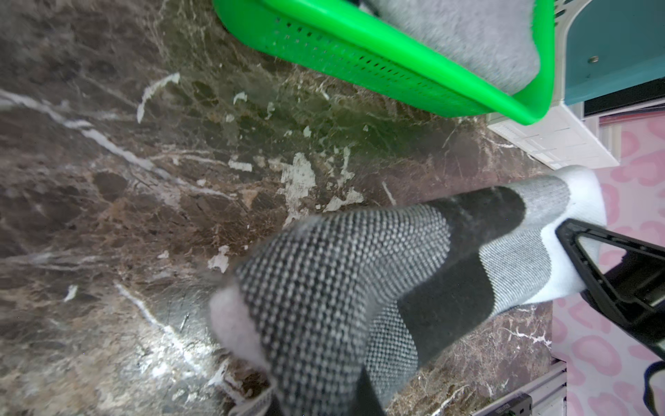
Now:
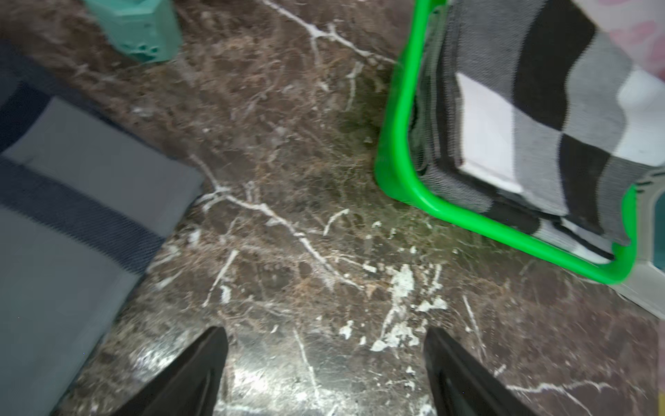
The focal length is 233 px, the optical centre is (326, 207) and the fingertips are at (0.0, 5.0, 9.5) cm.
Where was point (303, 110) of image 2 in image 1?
out of view
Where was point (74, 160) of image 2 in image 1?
out of view
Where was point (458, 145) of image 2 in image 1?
out of view
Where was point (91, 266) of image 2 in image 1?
out of view
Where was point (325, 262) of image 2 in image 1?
[153, 167]
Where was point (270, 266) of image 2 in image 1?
[21, 190]
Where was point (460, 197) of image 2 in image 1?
out of view
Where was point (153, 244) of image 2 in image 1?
out of view
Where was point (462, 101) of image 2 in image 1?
out of view
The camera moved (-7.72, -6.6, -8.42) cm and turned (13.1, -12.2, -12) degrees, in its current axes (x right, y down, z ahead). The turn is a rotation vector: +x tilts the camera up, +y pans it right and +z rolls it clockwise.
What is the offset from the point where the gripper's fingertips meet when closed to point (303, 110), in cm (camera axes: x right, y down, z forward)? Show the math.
Match in image 1: out of view, so can't triangulate
Depth ≈ 28.7 cm
Right of the camera ≈ -2.7 cm
Down from the camera ≈ -11.1 cm
Offset = (right, down, depth) - fingertips = (-2.7, -11.1, 28.7) - (0.0, 5.0, 9.5) = (-2.7, -16.1, 19.2) cm
Between the fingers? no
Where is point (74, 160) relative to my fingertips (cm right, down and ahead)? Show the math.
Match in image 1: out of view, so can't triangulate
Depth ≈ 20.4 cm
Right of the camera ≈ -22.1 cm
Down from the camera ≈ -3.9 cm
Offset = (right, down, depth) - fingertips = (-22.1, -3.9, 20.4) - (0.0, 5.0, 9.5) = (-22.1, -8.9, 10.9) cm
Between the fingers? no
